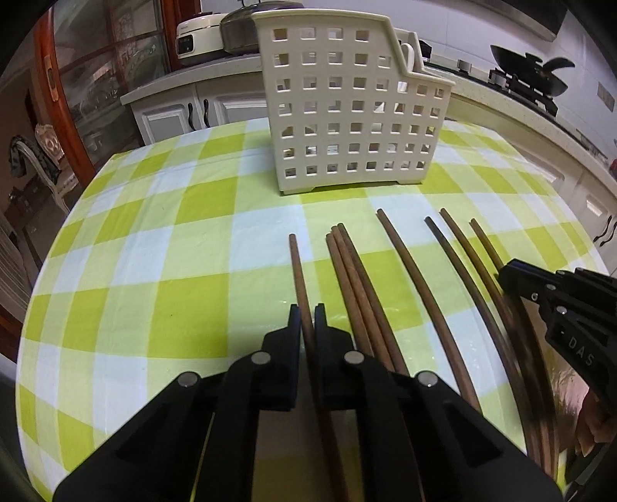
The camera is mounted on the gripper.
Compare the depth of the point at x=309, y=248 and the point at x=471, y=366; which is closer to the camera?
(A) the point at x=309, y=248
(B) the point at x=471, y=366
B
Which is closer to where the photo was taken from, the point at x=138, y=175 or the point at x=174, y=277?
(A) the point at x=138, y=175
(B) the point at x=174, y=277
B
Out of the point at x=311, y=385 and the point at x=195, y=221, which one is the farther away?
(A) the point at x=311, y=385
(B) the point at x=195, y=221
B
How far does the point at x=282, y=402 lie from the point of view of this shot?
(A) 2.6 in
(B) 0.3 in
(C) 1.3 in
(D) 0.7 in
A
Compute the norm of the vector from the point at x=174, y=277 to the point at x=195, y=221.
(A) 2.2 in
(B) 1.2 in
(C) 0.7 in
A
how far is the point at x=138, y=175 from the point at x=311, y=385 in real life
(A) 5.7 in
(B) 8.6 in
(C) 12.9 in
C
